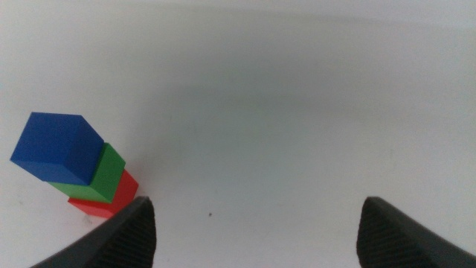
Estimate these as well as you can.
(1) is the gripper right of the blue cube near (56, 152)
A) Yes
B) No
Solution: A
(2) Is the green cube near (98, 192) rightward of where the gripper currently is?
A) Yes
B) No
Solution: B
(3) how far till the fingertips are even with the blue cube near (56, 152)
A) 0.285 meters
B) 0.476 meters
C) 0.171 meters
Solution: C
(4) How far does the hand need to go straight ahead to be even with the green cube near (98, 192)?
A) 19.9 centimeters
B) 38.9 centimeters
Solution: A
